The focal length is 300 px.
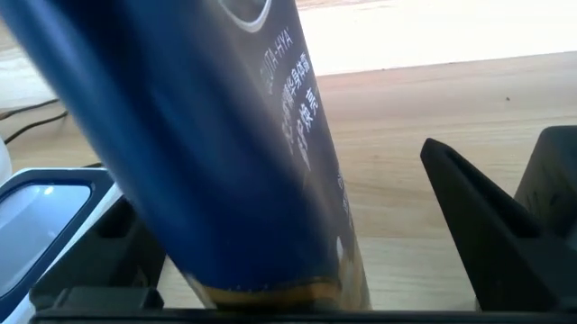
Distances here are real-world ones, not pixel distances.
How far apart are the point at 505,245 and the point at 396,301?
10.2 cm

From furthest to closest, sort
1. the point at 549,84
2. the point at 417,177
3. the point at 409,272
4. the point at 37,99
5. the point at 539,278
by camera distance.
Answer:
the point at 37,99
the point at 549,84
the point at 417,177
the point at 409,272
the point at 539,278

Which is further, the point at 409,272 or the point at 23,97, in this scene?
the point at 23,97

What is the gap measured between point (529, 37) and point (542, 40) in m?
0.018

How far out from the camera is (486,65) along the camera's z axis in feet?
1.291

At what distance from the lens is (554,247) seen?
72 mm

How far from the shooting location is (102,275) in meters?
0.066

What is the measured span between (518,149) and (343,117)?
16.3cm

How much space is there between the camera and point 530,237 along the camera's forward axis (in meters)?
0.077

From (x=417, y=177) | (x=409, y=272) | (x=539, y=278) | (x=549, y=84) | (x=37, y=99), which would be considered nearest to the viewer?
(x=539, y=278)

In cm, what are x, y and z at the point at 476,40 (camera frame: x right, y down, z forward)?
(25.5, -16.5, 39.5)

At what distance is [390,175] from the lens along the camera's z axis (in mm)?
242

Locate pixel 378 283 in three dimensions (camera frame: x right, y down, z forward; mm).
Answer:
(53, 71, 171)

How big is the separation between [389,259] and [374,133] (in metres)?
0.150

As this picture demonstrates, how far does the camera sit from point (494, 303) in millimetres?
80

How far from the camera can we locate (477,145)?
0.262 m

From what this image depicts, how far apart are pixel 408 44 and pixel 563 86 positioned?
18.0cm

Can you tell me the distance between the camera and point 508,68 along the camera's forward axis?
372 mm

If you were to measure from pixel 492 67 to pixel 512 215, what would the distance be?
393mm

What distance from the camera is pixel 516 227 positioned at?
0.264ft

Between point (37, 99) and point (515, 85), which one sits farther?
point (37, 99)

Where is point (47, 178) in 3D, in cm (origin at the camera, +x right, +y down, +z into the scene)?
(-16.2, 1.1, 19.6)
